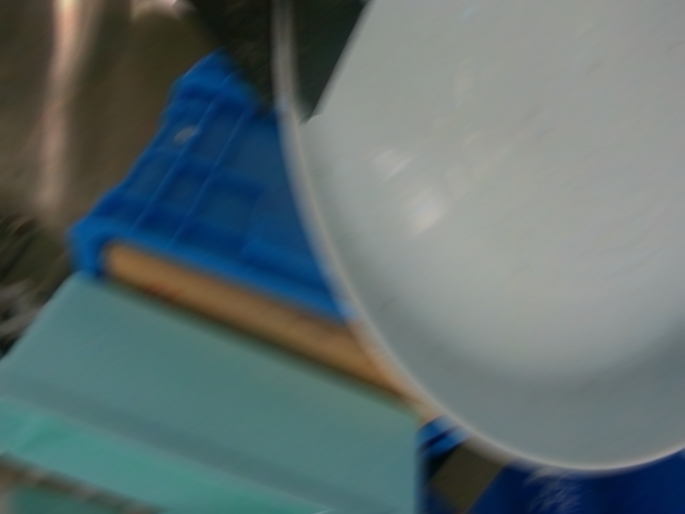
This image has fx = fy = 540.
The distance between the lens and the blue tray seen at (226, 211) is 0.37 meters.
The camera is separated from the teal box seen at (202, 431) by 0.37 meters.
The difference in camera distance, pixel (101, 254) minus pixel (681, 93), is 0.25 meters.
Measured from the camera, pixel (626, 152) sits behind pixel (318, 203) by 0.04 meters.
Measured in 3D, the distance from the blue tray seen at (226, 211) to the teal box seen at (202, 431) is 0.15 meters.
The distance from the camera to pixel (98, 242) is 0.37 meters.
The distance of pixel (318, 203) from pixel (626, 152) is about 0.09 meters.
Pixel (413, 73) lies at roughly 0.11 meters from the camera.
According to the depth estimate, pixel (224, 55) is 0.08 meters from the camera.
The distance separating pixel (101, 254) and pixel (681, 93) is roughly 0.36 meters.
